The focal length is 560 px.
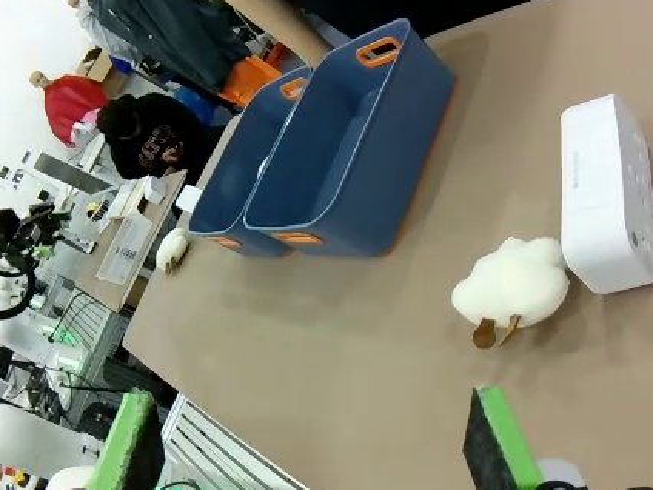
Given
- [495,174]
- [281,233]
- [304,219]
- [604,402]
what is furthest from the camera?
[304,219]

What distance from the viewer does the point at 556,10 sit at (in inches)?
21.52

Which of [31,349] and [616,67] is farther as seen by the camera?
[31,349]

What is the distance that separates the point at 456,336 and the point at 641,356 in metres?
0.170

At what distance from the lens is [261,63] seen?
2.148 meters

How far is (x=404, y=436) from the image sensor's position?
45.1 cm

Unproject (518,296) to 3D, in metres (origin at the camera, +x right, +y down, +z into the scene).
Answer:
(0.138, 0.036, 0.383)

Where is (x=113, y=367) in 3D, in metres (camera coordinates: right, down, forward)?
(-0.999, 0.576, 2.448)

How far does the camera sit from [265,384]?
0.654 meters

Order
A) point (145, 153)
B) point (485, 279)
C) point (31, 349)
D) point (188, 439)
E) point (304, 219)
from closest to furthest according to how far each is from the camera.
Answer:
point (485, 279), point (304, 219), point (188, 439), point (31, 349), point (145, 153)

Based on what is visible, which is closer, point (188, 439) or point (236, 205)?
point (236, 205)

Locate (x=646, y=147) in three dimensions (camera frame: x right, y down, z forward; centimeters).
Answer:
(24.5, -7.5, 37.4)

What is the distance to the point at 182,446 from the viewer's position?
3.462ft

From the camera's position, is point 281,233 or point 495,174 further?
point 281,233

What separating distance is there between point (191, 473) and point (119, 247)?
4.663 feet

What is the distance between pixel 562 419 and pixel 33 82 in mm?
4769

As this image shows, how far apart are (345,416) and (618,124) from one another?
35.6 centimetres

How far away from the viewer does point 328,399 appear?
552mm

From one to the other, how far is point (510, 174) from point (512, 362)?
7.26 inches

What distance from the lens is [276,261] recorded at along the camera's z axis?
0.781 meters

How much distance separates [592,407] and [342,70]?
563mm

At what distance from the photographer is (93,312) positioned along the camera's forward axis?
2.292 metres

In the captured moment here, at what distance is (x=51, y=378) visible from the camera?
2.058 m
